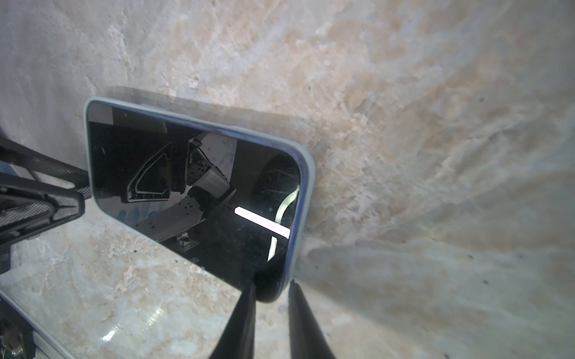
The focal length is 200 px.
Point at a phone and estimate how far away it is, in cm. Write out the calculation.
Location: (208, 186)
Edges: (174, 251), (205, 120)
Size in pixels = sqrt((205 - 174)**2 + (251 - 120)**2) = 135 px
Real size ~ 7.7 cm
Distance = focal length * real size / size in pixels = 200 * 7.7 / 135 = 11.4 cm
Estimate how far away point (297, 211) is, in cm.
9.3
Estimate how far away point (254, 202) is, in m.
0.100
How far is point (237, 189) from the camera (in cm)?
10.2
